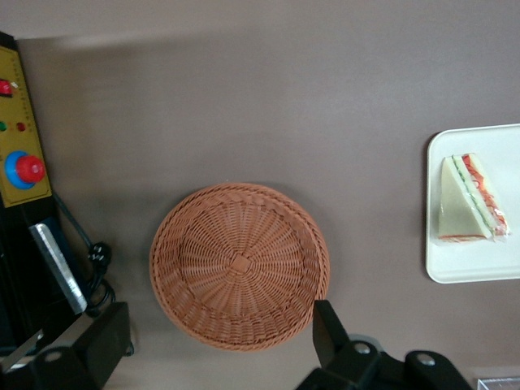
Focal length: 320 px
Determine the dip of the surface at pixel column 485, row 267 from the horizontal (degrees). 1
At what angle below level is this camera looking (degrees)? 79
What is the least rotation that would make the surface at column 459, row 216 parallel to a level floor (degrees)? 85
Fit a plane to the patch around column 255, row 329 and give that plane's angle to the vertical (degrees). 37
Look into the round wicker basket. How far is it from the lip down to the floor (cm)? 4
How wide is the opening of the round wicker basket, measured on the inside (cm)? 28
